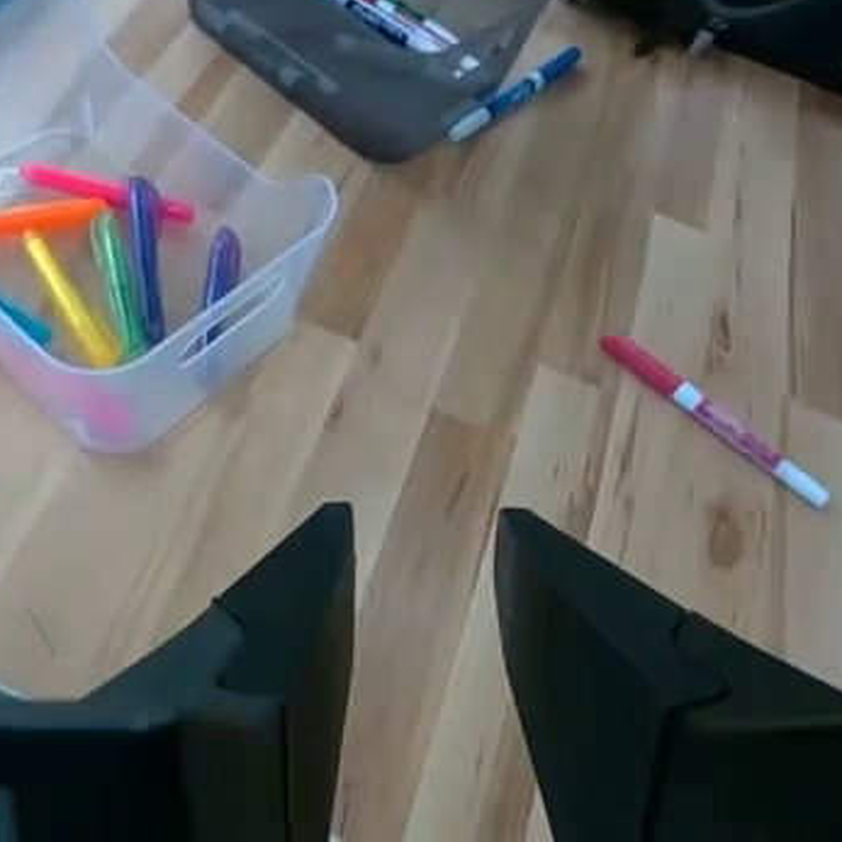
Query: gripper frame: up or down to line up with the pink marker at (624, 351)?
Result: down
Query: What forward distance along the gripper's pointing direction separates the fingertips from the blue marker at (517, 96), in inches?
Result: 17.2 inches
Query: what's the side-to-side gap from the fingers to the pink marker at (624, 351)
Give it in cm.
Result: right by 12.3 centimetres
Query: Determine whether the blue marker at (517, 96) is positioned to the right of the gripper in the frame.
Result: yes
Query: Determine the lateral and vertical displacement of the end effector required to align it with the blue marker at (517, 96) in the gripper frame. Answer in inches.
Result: right by 3.2 inches, up by 2.9 inches
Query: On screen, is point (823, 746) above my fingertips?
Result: no
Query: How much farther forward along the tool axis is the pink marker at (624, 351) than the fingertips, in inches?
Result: 12.0 inches
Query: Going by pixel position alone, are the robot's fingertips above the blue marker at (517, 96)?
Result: no
